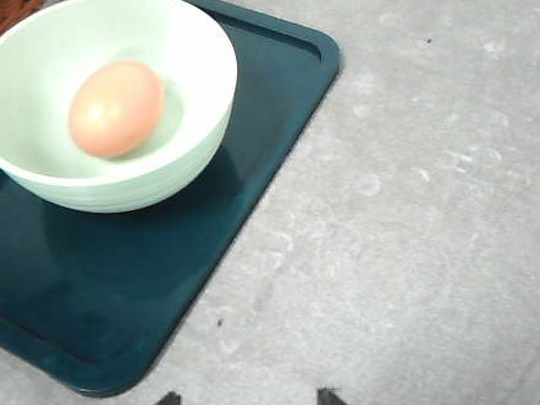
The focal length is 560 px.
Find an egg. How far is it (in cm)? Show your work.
Pixel: (118, 102)
Edges: (78, 147), (153, 72)
Span in pixels = √((153 − 78)² + (147 − 72)²) = 106 px
Real span ≈ 5.7 cm
Distance from the camera = focal length × real span / span in pixels = 560 × 5.7 / 106 = 30.1 cm
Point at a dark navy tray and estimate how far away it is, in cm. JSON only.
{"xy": [82, 293], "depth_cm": 28.4}
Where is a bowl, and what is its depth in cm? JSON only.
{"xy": [25, 80], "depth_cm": 29.8}
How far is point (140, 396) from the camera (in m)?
0.262
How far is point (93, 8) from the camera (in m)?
0.305
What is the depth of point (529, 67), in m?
0.354
